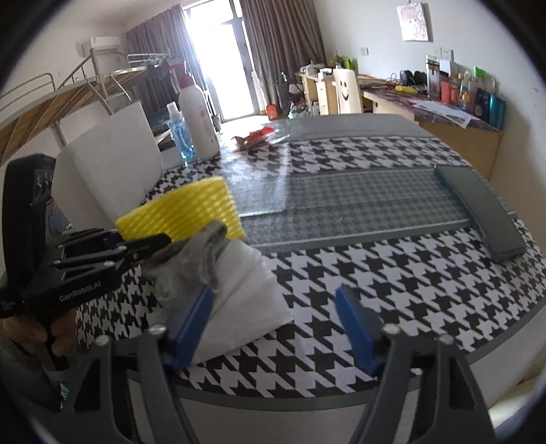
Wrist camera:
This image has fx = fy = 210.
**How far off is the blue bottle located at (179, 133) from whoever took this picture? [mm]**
Approximately 361 mm.

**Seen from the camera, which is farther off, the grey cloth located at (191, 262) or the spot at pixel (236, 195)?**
The spot at pixel (236, 195) is further away.

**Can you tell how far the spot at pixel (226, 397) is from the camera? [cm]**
10.2 cm or so.

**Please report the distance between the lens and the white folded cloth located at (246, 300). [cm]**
Looks like 13.0 cm.

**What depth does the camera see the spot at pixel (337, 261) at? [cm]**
Maybe 16.2 cm.

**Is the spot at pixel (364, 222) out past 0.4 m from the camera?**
no

